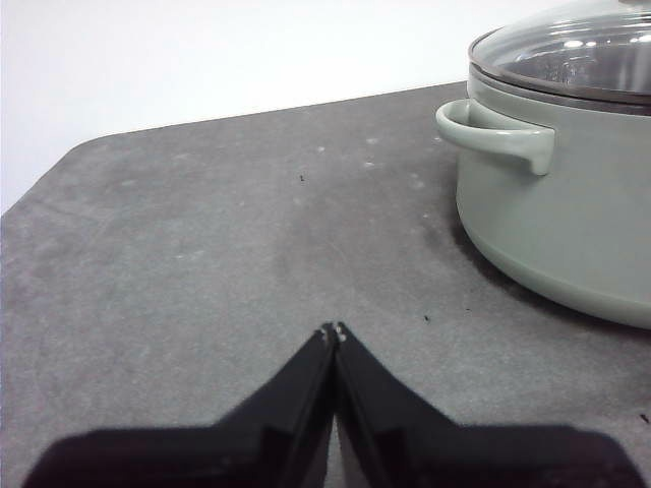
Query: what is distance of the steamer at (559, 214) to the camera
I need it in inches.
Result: The steamer at (559, 214) sits about 9.7in away.
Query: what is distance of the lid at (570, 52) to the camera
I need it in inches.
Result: The lid at (570, 52) sits about 13.7in away.
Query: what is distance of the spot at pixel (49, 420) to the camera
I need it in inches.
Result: The spot at pixel (49, 420) sits about 10.7in away.
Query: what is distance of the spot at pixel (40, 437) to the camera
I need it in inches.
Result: The spot at pixel (40, 437) sits about 10.3in away.
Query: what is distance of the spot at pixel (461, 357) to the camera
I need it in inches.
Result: The spot at pixel (461, 357) sits about 10.8in away.
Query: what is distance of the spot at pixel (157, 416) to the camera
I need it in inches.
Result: The spot at pixel (157, 416) sits about 10.4in away.
